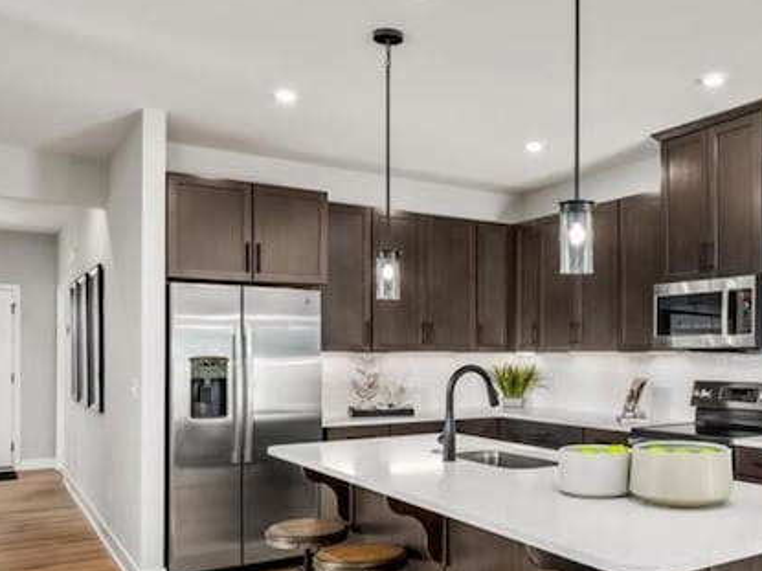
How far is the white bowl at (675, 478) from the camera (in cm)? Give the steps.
Edges: (629, 474), (733, 474)
True size ≈ 28.8 cm
Apparent size = 733 − 629 = 104 px
Focal length ≈ 760 px
Distance from the camera = focal length × true size ÷ apparent size = 760 × 28.8 ÷ 104 = 210.5 cm
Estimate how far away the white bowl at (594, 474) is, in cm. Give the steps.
Edges: (557, 469), (629, 469)
True size ≈ 21.4 cm
Apparent size = 629 − 557 = 72 px
Distance from the camera = focal length × true size ÷ apparent size = 760 × 21.4 ÷ 72 = 225.9 cm
